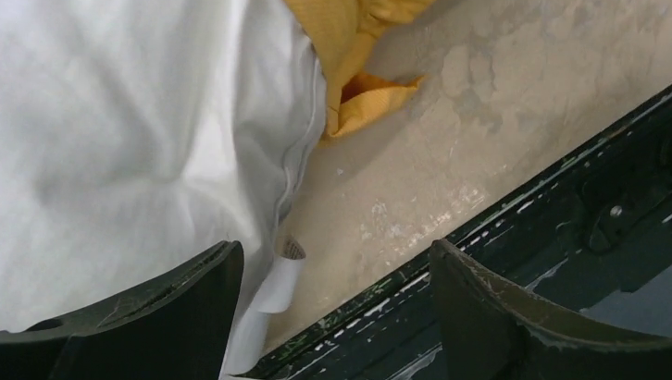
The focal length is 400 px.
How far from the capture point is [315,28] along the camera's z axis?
17.7cm

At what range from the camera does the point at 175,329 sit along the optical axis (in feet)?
0.315

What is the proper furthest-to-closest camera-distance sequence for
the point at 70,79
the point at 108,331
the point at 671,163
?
1. the point at 671,163
2. the point at 70,79
3. the point at 108,331

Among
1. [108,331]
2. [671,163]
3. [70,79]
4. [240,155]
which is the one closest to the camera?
[108,331]

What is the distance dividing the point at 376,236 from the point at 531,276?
0.464ft

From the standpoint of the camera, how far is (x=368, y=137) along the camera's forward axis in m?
0.333

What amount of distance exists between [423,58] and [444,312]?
10.03 inches

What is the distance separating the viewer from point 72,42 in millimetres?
122

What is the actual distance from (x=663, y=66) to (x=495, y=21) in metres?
0.158

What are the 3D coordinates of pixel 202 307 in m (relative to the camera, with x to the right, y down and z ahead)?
(-0.037, 0.032, 0.112)

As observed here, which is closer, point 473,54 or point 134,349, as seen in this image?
point 134,349

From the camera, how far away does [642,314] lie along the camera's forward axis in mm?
345

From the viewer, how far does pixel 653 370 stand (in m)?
0.043

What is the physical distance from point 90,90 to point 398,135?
9.63 inches

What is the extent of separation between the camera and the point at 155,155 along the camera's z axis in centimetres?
14.8

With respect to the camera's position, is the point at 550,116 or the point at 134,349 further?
the point at 550,116

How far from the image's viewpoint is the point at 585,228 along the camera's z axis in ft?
1.110

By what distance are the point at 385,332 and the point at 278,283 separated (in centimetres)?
13.5

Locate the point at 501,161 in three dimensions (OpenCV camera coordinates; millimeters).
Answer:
(144, -25, 337)

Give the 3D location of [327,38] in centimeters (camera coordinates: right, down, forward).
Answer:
(-0.4, -7.2, 18.7)

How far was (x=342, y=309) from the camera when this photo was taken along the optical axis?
34.4 centimetres

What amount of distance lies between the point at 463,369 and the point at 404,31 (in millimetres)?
285

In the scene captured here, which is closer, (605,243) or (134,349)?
(134,349)
